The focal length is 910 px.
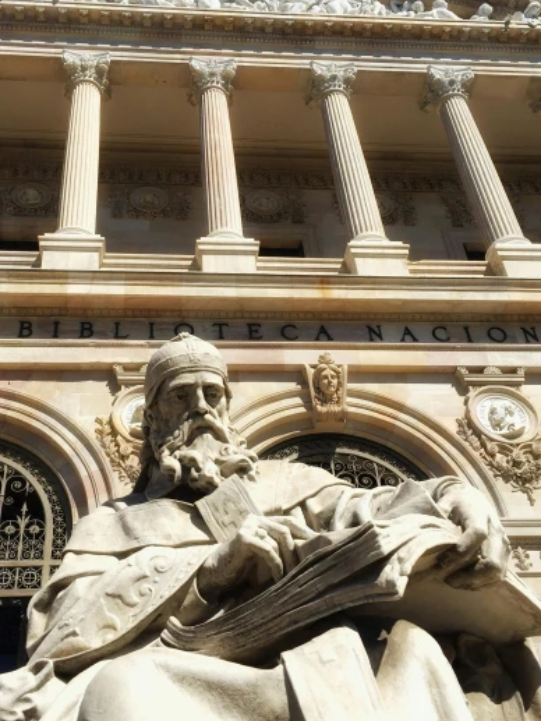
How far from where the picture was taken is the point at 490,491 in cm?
984

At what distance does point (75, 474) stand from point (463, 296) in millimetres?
5269

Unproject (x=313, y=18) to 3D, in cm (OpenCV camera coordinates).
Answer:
(76, -612, 1625)

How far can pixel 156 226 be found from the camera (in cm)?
1697

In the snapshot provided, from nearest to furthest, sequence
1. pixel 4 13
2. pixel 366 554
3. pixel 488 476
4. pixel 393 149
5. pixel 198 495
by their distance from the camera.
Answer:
pixel 366 554, pixel 198 495, pixel 488 476, pixel 4 13, pixel 393 149

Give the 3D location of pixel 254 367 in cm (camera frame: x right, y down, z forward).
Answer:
(-19, 8, 1065)

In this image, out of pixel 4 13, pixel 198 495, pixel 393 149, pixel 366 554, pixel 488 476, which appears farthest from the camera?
pixel 393 149

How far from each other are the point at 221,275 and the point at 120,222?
20.3 feet

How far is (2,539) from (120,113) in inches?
410

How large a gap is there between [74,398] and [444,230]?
31.8ft

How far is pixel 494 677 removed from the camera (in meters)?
3.77

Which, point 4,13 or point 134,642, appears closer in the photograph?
point 134,642

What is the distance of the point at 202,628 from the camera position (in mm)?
3578

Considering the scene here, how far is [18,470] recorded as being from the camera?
9788mm

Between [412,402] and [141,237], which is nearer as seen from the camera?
[412,402]

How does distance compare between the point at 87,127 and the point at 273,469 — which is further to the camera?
the point at 87,127

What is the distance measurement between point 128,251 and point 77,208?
12.1 ft

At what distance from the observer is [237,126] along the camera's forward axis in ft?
58.6

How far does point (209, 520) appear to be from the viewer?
13.6 ft

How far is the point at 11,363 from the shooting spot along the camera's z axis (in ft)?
34.0

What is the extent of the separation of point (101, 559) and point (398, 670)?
1401mm

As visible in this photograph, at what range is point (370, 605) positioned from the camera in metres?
3.55

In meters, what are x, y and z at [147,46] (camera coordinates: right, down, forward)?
(-2.16, -5.50, 15.83)
